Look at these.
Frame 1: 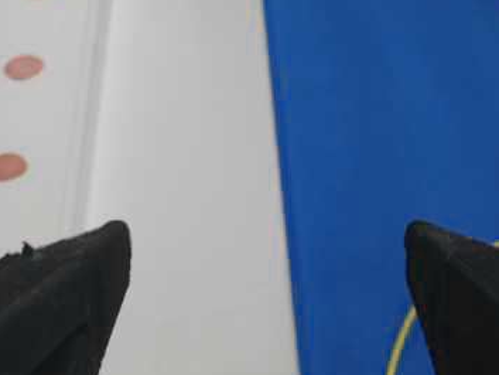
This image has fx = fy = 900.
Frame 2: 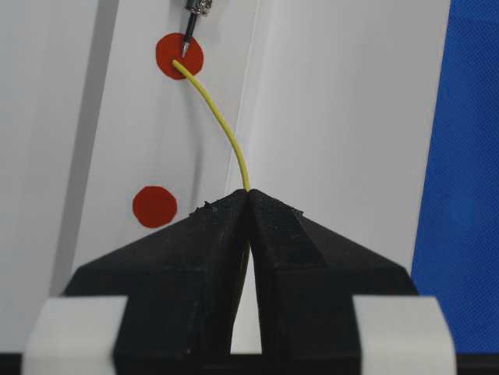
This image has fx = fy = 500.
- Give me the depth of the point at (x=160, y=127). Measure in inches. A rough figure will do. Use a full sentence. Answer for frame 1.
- Seen from the camera, the point at (x=160, y=127) lies at a depth of 16 in.
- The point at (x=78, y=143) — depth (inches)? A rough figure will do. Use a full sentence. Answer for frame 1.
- The range from the camera to the point at (x=78, y=143) is 16 in.
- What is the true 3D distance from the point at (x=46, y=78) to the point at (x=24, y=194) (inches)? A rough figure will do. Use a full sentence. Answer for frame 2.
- The straight-line distance between the point at (x=46, y=78) and the point at (x=24, y=194) is 2 in.
